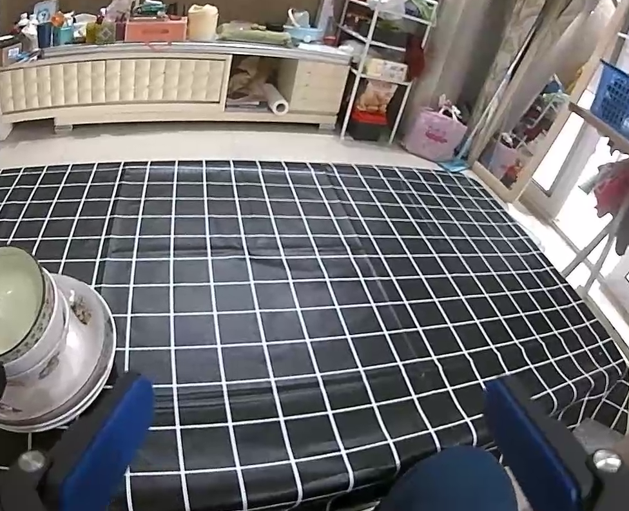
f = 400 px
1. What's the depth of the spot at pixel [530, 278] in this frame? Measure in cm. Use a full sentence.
The picture puts the spot at pixel [530, 278] at a depth of 64.2 centimeters.
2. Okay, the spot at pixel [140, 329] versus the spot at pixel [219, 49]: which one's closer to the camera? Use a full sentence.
Between the spot at pixel [140, 329] and the spot at pixel [219, 49], the one more in the foreground is the spot at pixel [140, 329].
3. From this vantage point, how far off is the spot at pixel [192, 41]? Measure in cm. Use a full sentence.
The camera sees the spot at pixel [192, 41] at a depth of 148.6 centimeters.
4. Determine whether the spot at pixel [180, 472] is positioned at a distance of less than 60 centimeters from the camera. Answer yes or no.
yes
